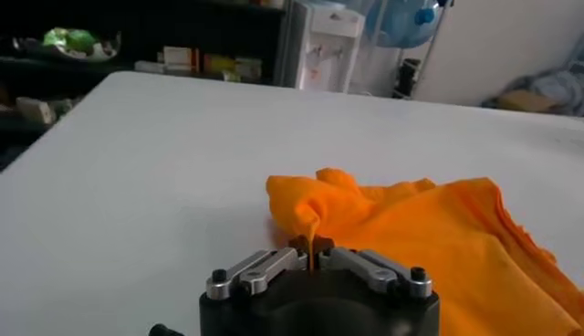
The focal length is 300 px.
Input: depth check: the point at x=538, y=244 vs the point at x=169, y=267, which is farther
1) the point at x=169, y=267
2) the point at x=538, y=244
Output: 2
Input: Does the camera see the point at x=497, y=88 at a greater distance than the point at x=182, y=315?
1) Yes
2) No
Output: 1
Input: Which is farther from the spot the photo was taken from, the point at x=136, y=262 or the point at x=534, y=217?
1) the point at x=136, y=262
2) the point at x=534, y=217
Output: 2
Input: Estimate the distance that separates the point at x=497, y=88 and the point at x=136, y=262.
1) 604.0 cm
2) 176.4 cm
3) 265.9 cm
4) 400.8 cm
Output: 3
Input: Check: the point at x=554, y=38 nearer than 100 cm to camera?
1) No
2) Yes
Output: 1
Input: Find the distance between the point at x=182, y=315 and the point at x=554, y=38.
1) 140.8 cm
2) 283.3 cm
3) 70.0 cm
4) 570.0 cm
Output: 2
Input: The point at x=538, y=244 and the point at x=534, y=217: distance?
1) 5.5 cm
2) 3.5 cm
Output: 1
